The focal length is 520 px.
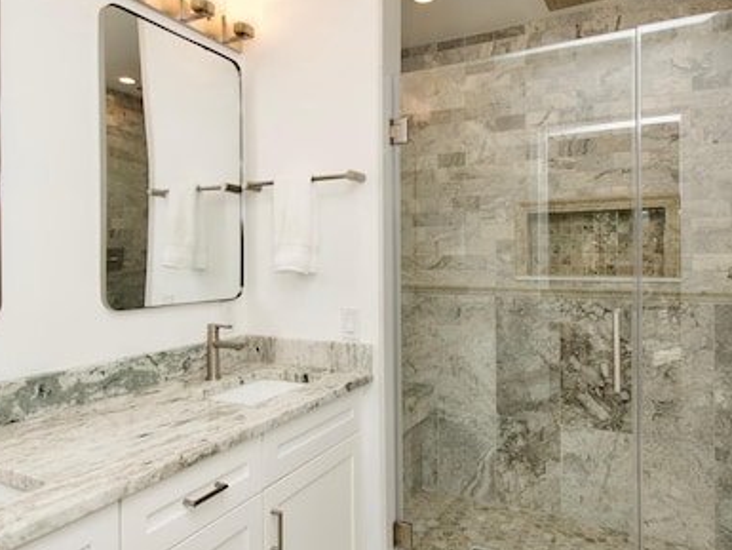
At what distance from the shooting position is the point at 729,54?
1844mm

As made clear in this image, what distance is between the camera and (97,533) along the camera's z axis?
0.98 metres

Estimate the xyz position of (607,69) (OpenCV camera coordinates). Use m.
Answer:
(0.89, -0.77, 1.94)

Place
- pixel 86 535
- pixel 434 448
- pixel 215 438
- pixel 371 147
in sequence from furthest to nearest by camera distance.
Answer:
pixel 434 448 → pixel 371 147 → pixel 215 438 → pixel 86 535

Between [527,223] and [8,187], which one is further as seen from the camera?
[527,223]

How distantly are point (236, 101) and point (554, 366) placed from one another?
1747mm

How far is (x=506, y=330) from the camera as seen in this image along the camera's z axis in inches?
92.4

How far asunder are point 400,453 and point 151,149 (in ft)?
4.82

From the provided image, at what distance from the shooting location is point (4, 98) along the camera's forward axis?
131 cm

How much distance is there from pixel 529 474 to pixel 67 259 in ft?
6.66

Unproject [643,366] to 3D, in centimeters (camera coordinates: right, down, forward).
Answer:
(105, 34, 208)

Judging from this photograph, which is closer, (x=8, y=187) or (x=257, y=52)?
(x=8, y=187)

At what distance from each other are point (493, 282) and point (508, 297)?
0.30 feet

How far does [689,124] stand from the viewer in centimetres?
197

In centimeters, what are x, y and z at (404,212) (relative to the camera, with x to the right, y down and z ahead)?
(14, -25, 207)

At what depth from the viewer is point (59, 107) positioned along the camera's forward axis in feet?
4.73

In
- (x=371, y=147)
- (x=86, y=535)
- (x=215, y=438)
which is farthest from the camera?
(x=371, y=147)

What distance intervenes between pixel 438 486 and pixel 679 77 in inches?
73.6

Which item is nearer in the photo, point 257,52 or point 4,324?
point 4,324

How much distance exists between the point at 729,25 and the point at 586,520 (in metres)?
1.97

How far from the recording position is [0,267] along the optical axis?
1314 millimetres

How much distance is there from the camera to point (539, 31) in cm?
281

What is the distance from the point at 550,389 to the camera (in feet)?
7.68
